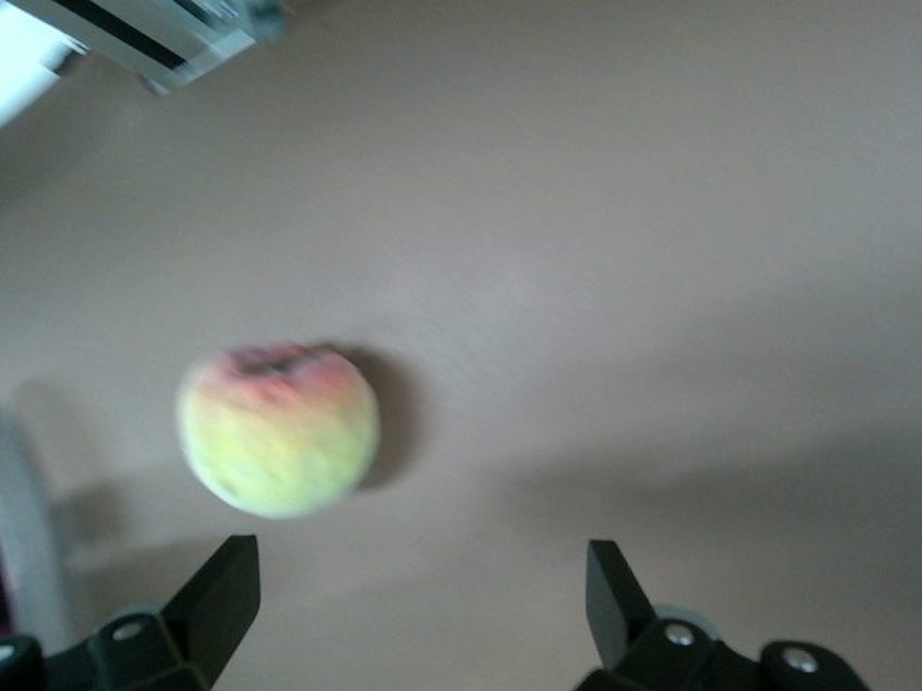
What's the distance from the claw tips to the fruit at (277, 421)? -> 8.3 centimeters
